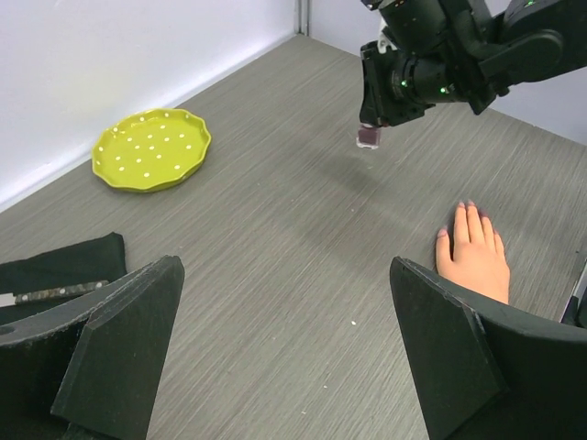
[INFO] lens-to-nails at pixel 460,203 distance (m): 0.509
[INFO] d(the nails at pixel 460,203, pixel 480,422) (m): 0.476
[INFO] Euclidean distance pixel 513,13 to pixel 312,361 (m): 0.377
